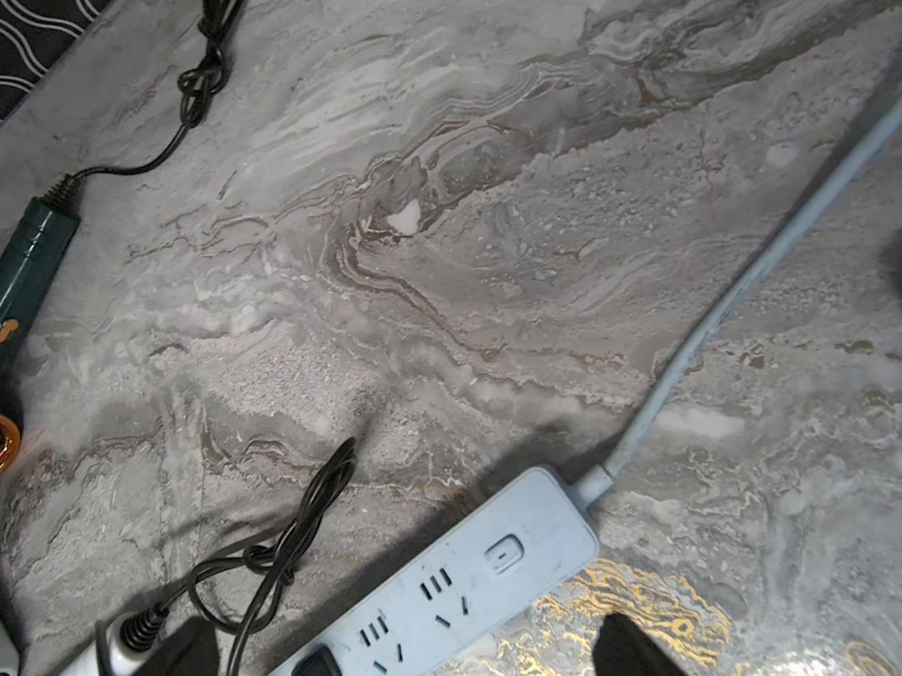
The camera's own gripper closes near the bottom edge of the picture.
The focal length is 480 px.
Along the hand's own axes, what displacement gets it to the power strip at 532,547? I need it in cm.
right 5.3, down 7.2, forward 9.6

